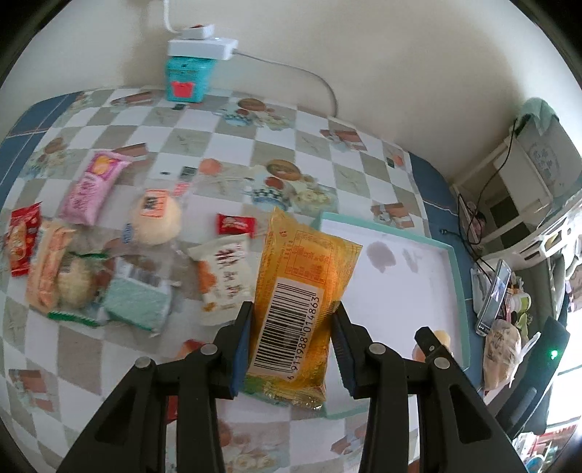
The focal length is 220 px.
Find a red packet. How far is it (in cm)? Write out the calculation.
Location: (227, 225)
Endpoints: (217, 223), (255, 227)
Apparent span = √((255 − 217)² + (227 − 223)²) = 38 px
Real span ≈ 4.2 cm
Distance = focal length × real span / apparent span = 220 × 4.2 / 38 = 24.3 cm
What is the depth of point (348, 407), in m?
0.20
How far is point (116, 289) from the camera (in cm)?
15.5
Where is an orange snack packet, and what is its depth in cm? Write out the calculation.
Location: (306, 270)
Endpoints: (255, 299), (330, 317)
Apparent span = √((330 − 255)² + (317 − 299)²) = 77 px
Real span ≈ 3.8 cm
Distance = focal length × real span / apparent span = 220 × 3.8 / 77 = 10.9 cm
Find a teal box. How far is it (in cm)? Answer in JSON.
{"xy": [186, 74], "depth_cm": 25.1}
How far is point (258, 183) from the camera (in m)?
0.28
